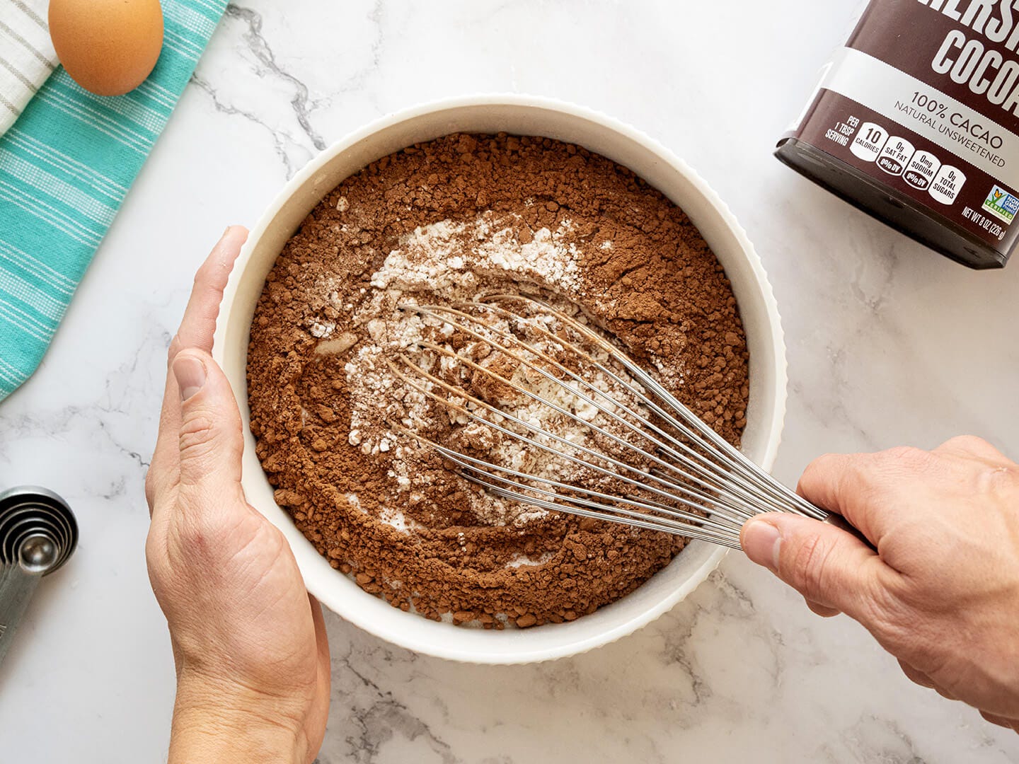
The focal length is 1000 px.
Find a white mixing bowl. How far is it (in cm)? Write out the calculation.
Pixel: (601, 144)
Opposite edges: (504, 95), (512, 662)
Size in the image = √((512 - 504)² + (662 - 95)²) = 567 px
Actual size ≈ 21.4 cm
Distance from the camera = focal length × actual size / size in the image = 1000 × 21.4 / 567 = 37.7 cm
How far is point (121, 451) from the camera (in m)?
0.445
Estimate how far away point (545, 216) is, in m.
0.385
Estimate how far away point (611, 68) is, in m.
0.438
